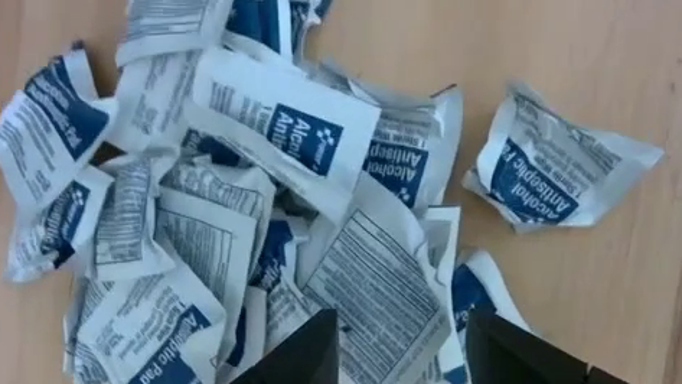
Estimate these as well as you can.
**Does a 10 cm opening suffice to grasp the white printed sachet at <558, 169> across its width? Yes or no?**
Yes

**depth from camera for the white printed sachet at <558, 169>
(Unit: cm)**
About 13.5 cm

